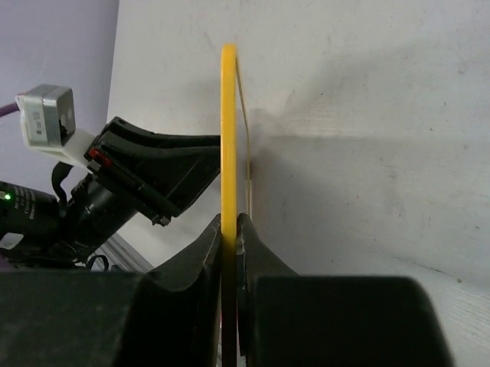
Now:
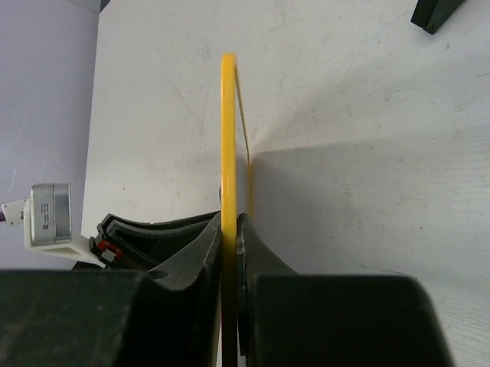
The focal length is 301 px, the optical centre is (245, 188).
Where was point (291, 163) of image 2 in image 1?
[330, 134]
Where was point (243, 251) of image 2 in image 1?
on the gripper
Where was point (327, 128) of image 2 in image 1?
[379, 100]
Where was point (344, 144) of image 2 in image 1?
[397, 121]
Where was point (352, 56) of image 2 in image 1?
[425, 14]
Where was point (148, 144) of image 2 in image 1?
[172, 95]
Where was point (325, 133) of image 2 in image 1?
[376, 105]
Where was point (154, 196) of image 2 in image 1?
hidden
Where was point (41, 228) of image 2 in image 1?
moved
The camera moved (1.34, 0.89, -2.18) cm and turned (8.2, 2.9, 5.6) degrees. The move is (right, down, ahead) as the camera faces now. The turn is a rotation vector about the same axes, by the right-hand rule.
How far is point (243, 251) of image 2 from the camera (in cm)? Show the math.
In image 1: it moves with the camera, so can't triangulate
Depth by eye ≈ 9.8 cm
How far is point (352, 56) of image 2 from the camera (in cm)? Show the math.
In image 1: (425, 14)
Lens distortion: small
With the camera's turn undone = (425, 14) rotated by (-8.2, -2.9, -5.6) degrees = (379, 57)
Disparity in x = 379 − 352 = 27 px
Pixels from centre = 379 − 245 = 134 px
Depth = (focal length × move right − pixels from centre × move ahead) ÷ disparity = (301 × 1.34 − 134 × (-2.18)) ÷ 27 = (403.34 − (-292.12)) ÷ 27 = 695.46 ÷ 27 = 25.8 cm
